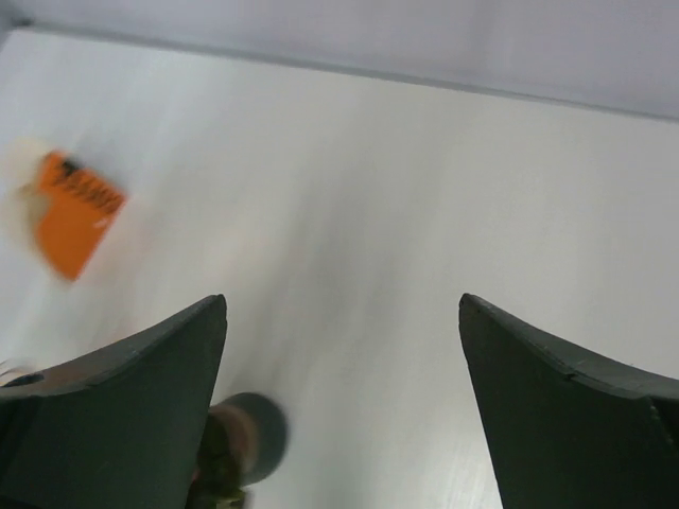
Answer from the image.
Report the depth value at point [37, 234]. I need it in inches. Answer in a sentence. The estimated depth of point [37, 234] from the camera is 18.3 in.
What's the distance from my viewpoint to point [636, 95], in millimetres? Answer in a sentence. The distance from the camera to point [636, 95] is 466 mm.
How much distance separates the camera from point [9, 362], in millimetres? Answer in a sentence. The range from the camera to point [9, 362] is 511 mm.
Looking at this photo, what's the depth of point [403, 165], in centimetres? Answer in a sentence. Point [403, 165] is at a depth of 51.1 cm.
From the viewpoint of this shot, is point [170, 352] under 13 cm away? Yep
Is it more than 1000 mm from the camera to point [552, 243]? Nope
